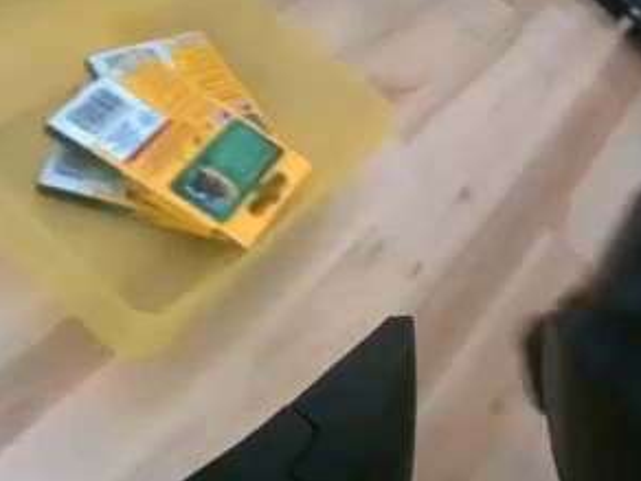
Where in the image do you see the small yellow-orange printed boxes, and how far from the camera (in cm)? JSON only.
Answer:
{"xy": [163, 137], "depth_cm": 38.5}

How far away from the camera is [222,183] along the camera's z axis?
15.02 inches

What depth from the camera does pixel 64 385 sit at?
13.54 inches

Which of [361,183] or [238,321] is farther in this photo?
[361,183]

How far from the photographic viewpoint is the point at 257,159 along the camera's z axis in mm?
396

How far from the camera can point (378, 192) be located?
1.498ft

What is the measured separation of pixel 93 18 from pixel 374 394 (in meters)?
0.427

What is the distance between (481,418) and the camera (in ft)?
1.300

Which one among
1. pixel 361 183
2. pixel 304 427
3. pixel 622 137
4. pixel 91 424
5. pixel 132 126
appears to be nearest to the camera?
pixel 304 427

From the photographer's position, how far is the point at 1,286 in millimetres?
357

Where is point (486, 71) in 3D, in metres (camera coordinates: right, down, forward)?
(0.133, -0.135, 0.553)

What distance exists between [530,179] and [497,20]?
0.168 meters

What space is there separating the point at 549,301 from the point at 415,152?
13.5 cm

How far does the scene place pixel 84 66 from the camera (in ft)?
1.356

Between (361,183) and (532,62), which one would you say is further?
(532,62)

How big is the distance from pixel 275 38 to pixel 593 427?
0.379 m

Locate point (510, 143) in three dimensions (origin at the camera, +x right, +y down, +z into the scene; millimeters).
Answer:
(142, -72, 517)

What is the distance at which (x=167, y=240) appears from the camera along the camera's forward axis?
392 millimetres
